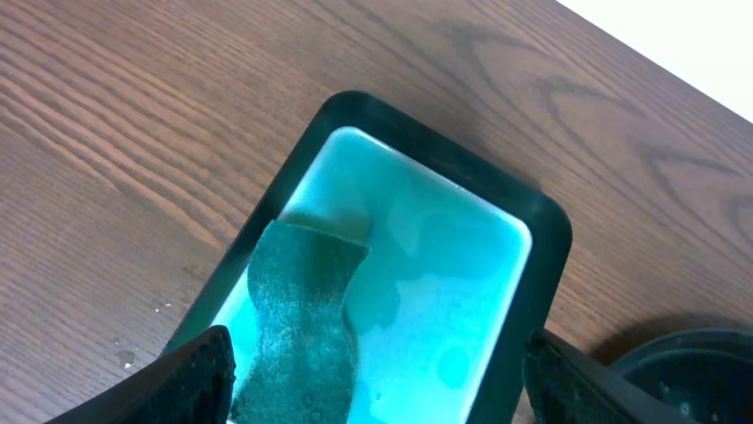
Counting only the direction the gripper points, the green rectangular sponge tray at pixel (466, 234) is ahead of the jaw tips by 171 mm.
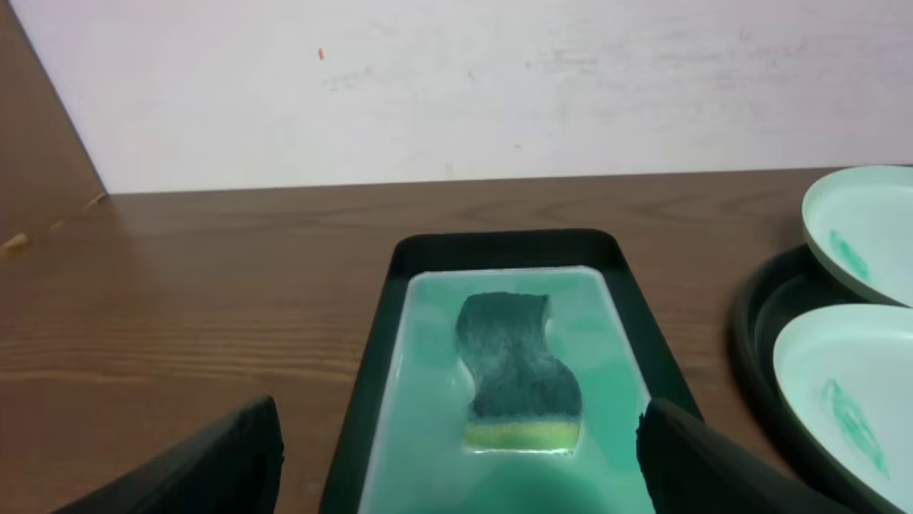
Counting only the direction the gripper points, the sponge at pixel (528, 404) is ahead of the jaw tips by 151 mm.
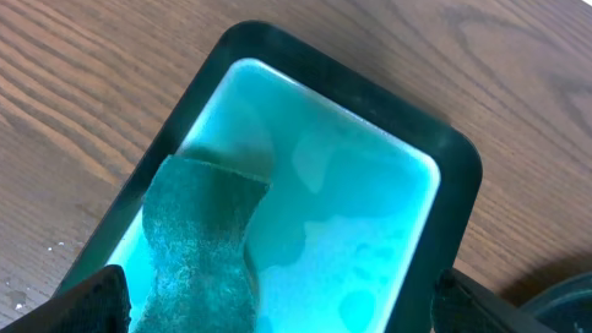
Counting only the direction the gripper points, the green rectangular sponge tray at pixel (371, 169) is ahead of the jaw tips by 171 mm.
